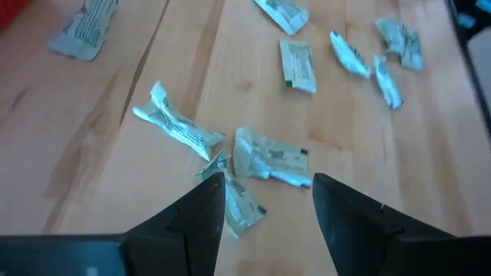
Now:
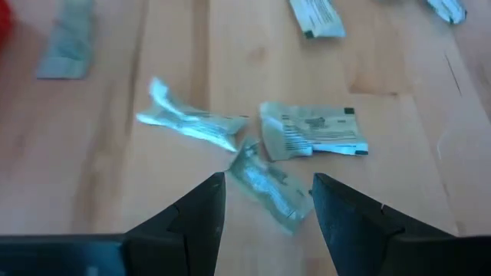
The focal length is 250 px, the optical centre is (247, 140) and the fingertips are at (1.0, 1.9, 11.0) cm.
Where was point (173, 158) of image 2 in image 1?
[155, 153]
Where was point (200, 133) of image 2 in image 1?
[185, 138]
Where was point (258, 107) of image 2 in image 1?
[236, 130]
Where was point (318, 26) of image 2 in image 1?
[297, 79]
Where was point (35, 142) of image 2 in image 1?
[31, 107]
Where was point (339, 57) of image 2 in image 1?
[307, 107]
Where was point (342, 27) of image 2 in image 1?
[315, 85]
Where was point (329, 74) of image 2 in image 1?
[296, 119]
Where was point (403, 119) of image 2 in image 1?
[341, 169]
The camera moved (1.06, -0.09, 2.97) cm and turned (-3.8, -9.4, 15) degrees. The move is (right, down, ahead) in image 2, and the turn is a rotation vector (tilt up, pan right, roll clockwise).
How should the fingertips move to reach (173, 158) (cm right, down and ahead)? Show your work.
In image 1: (155, 153)
Lens distortion: small
Corrected for the turn = (155, 153) rotated by (3.8, 9.4, -15) degrees = (203, 153)
Shift in x = 203 − 173 = 30 px
Pixels from centre = 203 − 247 = -44 px
Depth = (focal length × move right − pixels from centre × move ahead) / shift = (250 × 1.06 − (-44) × 2.97) / 30 = (265 − (-130.68)) / 30 = 395.68 / 30 = 13.2 cm
Right of the camera = (x − centre x) × depth / focal length = (173 − 247) × 13.2 / 250 = -3.9 cm
Down from the camera = (y − centre y) × depth / focal length = (158 − 140) × 13.2 / 250 = 1.0 cm
From the fingertips = (right, down, depth) − fingertips = (-3.9, 1.0, 13.2) − (1.0, 1.9, 11.0) = (-4.9, -0.9, 2.2) cm
Would closing now pinch that exact spot? no
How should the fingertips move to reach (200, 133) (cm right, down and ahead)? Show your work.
In image 1: (185, 138)
Lens distortion: small
Corrected for the turn = (185, 138) rotated by (3.8, 9.4, -15) degrees = (226, 132)
Shift in x = 226 − 200 = 26 px
Pixels from centre = 226 − 247 = -21 px
Depth = (focal length × move right − pixels from centre × move ahead) / shift = (250 × 1.06 − (-21) × 2.97) / 26 = (265 − (-62.37)) / 26 = 327.37 / 26 = 12.6 cm
Right of the camera = (x − centre x) × depth / focal length = (200 − 247) × 12.6 / 250 = -2.4 cm
Down from the camera = (y − centre y) × depth / focal length = (133 − 140) × 12.6 / 250 = -0.4 cm
From the fingertips = (right, down, depth) − fingertips = (-2.4, -0.4, 12.6) − (1.0, 1.9, 11.0) = (-3.4, -2.3, 1.6) cm
Would closing now pinch that exact spot? no
